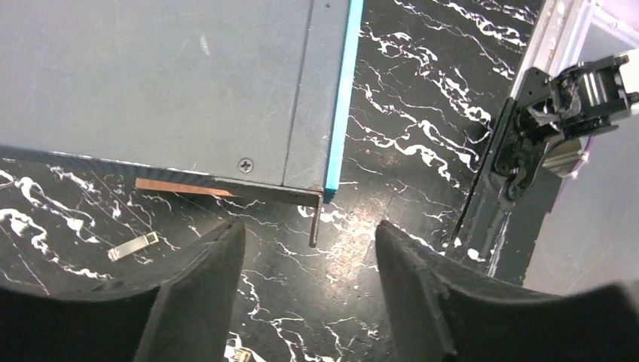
### pixel column 212, row 176 further from lens than pixel column 539, row 119
no

### What is the distance between the camera and pixel column 201, row 62? Tell me briefly.
About 12.5 cm.

### If you stretched a string from pixel column 198, row 198 straight to pixel column 539, row 119, how long would it be? Tell me briefly.
~48.3 cm

### Which has the larger depth value, pixel column 398, row 118 or pixel column 198, row 198? Answer in a sentence.
I think pixel column 398, row 118.

### Pixel column 289, row 207 is how far from the camera? Tell me briefly.
Looks like 43.6 cm.

